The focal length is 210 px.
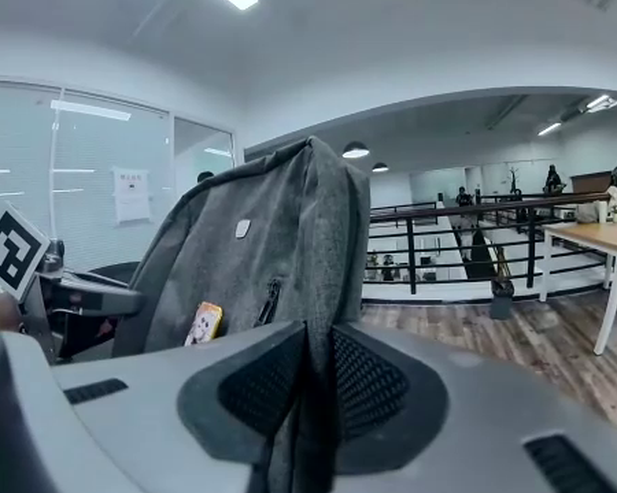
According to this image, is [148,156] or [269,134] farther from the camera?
[269,134]

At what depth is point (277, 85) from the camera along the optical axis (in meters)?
2.415

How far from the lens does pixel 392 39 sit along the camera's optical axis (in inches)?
62.18

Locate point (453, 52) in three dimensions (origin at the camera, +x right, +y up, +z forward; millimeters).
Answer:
(1547, 2041, 1332)

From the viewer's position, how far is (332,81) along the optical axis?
2.035 metres

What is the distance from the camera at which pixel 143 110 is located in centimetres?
151.0

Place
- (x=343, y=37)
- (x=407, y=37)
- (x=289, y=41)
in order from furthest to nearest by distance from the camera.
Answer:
(x=289, y=41), (x=343, y=37), (x=407, y=37)

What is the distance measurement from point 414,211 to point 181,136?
2.807 meters

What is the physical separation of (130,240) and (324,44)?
3.191 meters

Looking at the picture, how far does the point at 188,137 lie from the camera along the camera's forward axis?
82.85 inches

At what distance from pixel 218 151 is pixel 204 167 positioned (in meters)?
0.350

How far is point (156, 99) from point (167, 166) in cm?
78.1

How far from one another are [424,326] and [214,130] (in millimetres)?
3350

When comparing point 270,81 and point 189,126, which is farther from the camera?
point 270,81

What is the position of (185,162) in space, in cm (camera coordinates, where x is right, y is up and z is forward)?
(-146.3, 95.9, 212.2)

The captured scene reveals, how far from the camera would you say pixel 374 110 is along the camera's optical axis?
1.936 meters

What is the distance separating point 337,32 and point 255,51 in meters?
1.314

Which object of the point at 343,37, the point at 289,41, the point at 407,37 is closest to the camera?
the point at 407,37

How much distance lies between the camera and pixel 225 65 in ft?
7.596

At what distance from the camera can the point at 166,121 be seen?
1763 millimetres

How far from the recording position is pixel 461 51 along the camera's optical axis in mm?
1284

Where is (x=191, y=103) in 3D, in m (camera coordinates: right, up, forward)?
(-1.477, 1.713, 2.001)

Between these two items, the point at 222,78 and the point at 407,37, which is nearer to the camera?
the point at 407,37
